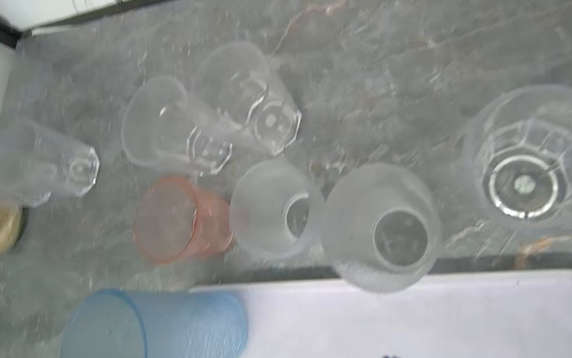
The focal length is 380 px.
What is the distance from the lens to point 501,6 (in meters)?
0.325

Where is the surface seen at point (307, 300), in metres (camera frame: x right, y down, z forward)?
(0.020, 0.104, 0.350)

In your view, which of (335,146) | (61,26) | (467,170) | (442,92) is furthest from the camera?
(61,26)

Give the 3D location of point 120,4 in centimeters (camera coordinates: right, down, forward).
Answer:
(-26.4, -26.2, 59.4)

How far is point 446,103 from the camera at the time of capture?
0.331 meters

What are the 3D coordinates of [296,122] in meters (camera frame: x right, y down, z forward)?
(0.011, -0.056, 0.392)

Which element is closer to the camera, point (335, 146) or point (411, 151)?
point (411, 151)

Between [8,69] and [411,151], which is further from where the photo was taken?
[8,69]

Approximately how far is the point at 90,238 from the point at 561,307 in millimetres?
505

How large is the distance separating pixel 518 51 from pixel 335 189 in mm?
203

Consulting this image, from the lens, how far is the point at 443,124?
0.328 m

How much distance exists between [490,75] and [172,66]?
14.66 inches

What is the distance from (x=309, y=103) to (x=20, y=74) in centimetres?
55.3

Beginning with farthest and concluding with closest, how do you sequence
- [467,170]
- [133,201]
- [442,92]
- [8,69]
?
1. [8,69]
2. [133,201]
3. [442,92]
4. [467,170]

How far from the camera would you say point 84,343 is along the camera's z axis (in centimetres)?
28.0

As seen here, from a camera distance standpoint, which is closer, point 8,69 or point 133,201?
point 133,201

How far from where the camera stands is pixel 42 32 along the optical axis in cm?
67.0

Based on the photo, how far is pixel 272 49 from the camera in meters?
0.424

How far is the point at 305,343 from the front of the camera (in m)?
0.343

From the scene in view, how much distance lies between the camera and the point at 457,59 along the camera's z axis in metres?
0.333

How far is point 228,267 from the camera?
1.301 feet

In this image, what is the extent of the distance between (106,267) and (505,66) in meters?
0.480

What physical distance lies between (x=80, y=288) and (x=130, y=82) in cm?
26.2
